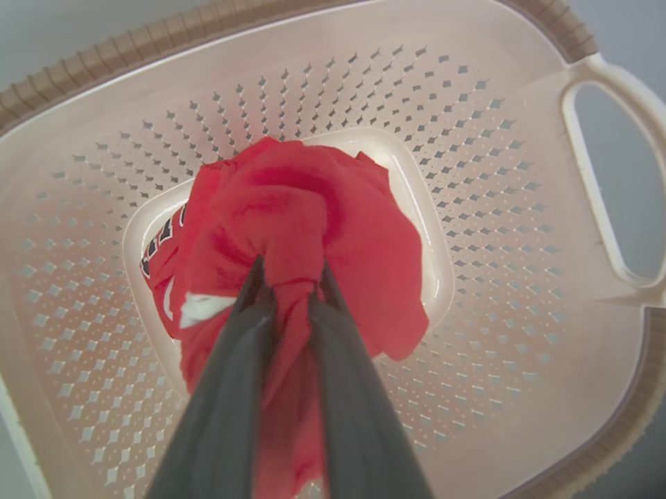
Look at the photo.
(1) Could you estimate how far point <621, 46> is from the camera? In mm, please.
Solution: 339
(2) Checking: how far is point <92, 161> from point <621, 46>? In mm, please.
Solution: 468
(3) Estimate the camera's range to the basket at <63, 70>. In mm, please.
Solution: 113
